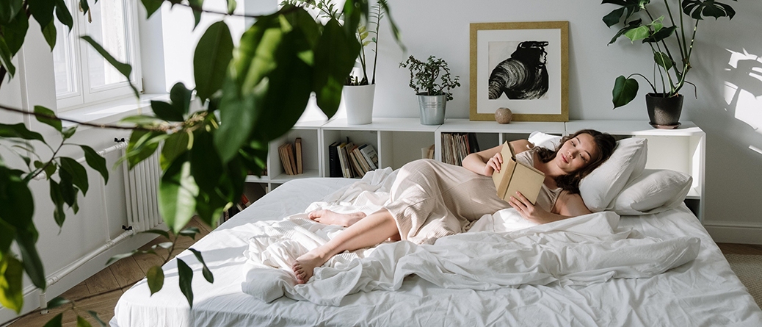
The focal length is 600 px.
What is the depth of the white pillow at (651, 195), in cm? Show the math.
Edge pixels: (610, 209), (692, 179)
True size ≈ 35.0 cm
Size in the image = sqrt((692 - 610)^2 + (209 - 179)^2) = 87 px
Depth = focal length * true size / size in the image = 600 * 35.0 / 87 = 241.4 cm
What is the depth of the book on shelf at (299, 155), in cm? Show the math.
Edge pixels: (297, 137), (299, 174)
True size ≈ 23.2 cm
Size in the image = sqrt((299 - 297)^2 + (174 - 137)^2) = 37 px
Depth = focal length * true size / size in the image = 600 * 23.2 / 37 = 376.2 cm
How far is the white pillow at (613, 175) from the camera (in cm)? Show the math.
Edge pixels: (646, 139), (585, 205)
True size ≈ 36.5 cm
Size in the image = sqrt((646 - 585)^2 + (205 - 139)^2) = 90 px
Depth = focal length * true size / size in the image = 600 * 36.5 / 90 = 243.3 cm
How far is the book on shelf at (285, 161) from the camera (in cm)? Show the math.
Edge pixels: (283, 143), (290, 175)
True size ≈ 20.6 cm
Size in the image = sqrt((290 - 283)^2 + (175 - 143)^2) = 33 px
Depth = focal length * true size / size in the image = 600 * 20.6 / 33 = 374.5 cm
